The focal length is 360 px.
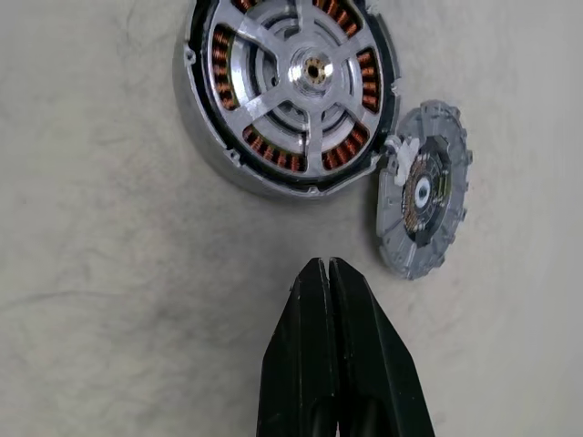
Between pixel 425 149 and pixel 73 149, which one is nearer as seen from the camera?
pixel 73 149

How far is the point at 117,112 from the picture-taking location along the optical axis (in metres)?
0.110

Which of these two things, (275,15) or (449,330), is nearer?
(275,15)

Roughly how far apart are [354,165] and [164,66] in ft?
0.253

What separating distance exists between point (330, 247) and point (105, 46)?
11.1cm

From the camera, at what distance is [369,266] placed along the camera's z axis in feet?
0.578

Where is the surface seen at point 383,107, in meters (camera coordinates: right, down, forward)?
(0.040, -0.046, 0.146)

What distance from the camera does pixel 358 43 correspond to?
0.137m

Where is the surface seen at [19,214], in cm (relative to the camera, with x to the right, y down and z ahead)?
(-7.5, -0.1, 10.0)

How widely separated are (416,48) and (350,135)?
0.090m

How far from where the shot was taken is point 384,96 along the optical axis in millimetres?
147

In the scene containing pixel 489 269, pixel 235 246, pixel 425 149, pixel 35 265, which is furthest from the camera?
pixel 489 269

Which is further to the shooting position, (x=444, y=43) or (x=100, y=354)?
(x=444, y=43)

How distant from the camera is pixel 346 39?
0.135 meters

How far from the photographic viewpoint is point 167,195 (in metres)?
0.119

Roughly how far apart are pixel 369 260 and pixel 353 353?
11.5cm

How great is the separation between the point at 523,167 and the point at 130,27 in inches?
11.09

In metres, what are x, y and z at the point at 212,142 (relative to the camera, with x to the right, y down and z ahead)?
(-0.024, -0.025, 0.116)

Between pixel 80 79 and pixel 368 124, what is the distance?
3.95 inches

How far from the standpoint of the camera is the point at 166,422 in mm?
124

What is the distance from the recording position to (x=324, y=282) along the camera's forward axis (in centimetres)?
8.4

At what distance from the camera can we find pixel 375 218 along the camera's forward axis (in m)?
0.177

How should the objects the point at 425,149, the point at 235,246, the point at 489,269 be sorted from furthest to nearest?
the point at 489,269 → the point at 425,149 → the point at 235,246
